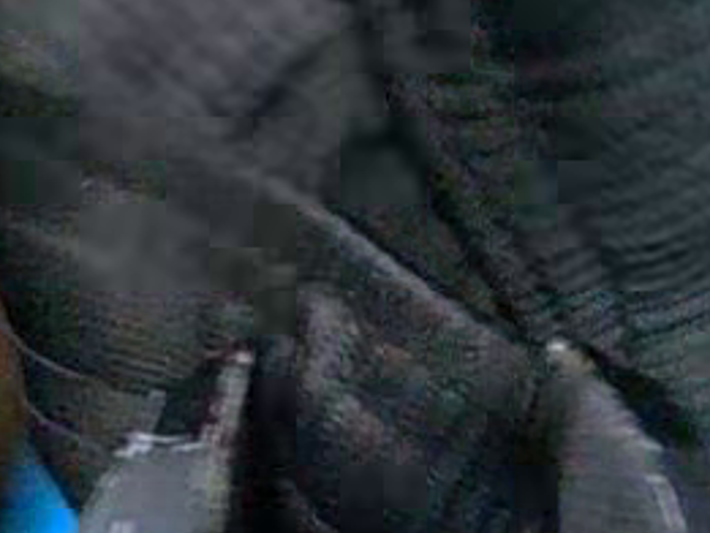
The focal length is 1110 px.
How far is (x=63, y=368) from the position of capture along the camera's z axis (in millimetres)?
111

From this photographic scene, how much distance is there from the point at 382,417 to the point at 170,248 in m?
0.027

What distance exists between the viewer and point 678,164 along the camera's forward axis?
0.109m

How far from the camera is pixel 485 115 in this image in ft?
0.361

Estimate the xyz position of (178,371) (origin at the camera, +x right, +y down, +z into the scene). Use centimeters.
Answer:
(-1.8, 1.0, 11.0)

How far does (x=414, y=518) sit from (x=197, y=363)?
0.084 ft

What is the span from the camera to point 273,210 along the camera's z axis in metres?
0.107

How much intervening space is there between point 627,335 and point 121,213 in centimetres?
5.3

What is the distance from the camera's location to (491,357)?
0.107m

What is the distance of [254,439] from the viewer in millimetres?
97

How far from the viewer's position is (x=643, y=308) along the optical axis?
0.115 meters

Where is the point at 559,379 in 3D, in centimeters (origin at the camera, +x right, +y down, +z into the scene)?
(1.8, 1.0, 10.0)

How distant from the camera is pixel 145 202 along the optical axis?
10.8 centimetres

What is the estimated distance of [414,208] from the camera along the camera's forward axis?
0.111 meters

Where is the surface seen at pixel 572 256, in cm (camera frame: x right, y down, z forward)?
(2.1, -0.1, 11.3)
